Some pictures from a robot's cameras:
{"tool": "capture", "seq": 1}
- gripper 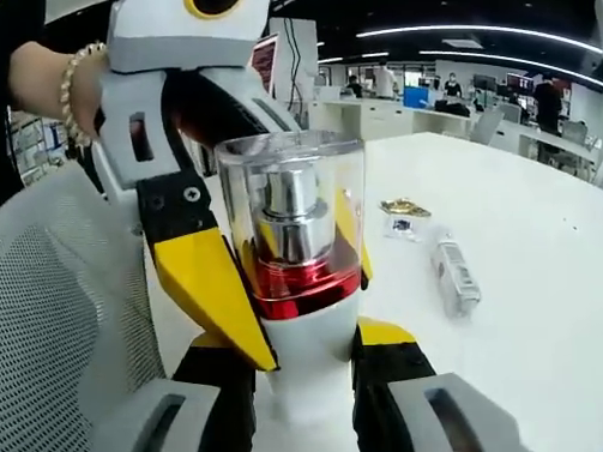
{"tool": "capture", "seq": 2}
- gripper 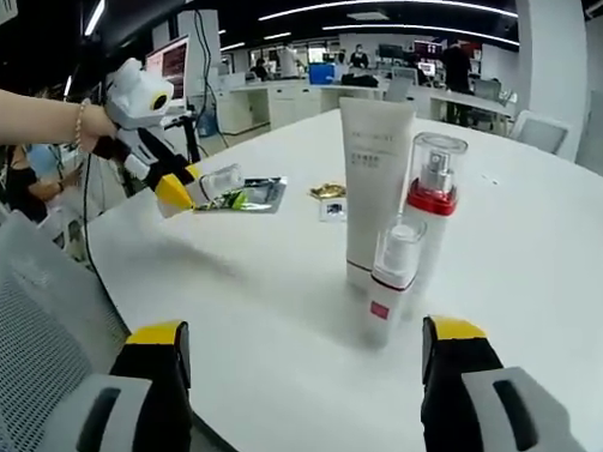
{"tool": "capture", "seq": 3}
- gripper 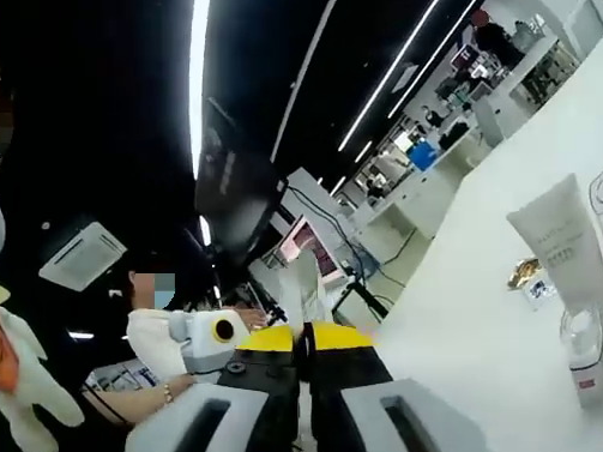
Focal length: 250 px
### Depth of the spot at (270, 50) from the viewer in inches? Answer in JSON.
{"answer_in": 87.1}

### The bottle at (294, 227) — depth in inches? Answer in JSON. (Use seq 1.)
{"answer_in": 2.7}

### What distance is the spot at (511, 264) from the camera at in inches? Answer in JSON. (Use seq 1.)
{"answer_in": 9.3}

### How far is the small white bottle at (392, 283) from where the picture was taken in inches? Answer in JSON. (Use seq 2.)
{"answer_in": 6.2}

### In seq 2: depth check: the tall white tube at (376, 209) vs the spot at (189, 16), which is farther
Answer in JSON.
{"answer": "spot at (189, 16)"}

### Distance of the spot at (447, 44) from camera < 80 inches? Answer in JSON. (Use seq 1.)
{"answer": false}

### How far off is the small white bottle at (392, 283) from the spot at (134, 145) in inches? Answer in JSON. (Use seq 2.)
{"answer_in": 11.8}

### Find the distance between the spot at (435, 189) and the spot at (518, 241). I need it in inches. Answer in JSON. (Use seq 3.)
{"answer_in": 94.4}

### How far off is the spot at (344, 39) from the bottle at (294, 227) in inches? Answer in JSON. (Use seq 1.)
{"answer_in": 256.5}

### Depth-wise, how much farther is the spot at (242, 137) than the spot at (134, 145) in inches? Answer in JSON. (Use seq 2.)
{"answer_in": 127.4}

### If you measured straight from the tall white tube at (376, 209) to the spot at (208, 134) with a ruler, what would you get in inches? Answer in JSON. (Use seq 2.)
{"answer_in": 161.4}

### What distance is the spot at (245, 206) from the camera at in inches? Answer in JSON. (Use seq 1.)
{"answer_in": 2.7}

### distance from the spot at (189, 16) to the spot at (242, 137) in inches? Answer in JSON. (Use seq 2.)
{"answer_in": 112.5}

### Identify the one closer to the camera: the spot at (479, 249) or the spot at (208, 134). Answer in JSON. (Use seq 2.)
{"answer": "spot at (479, 249)"}

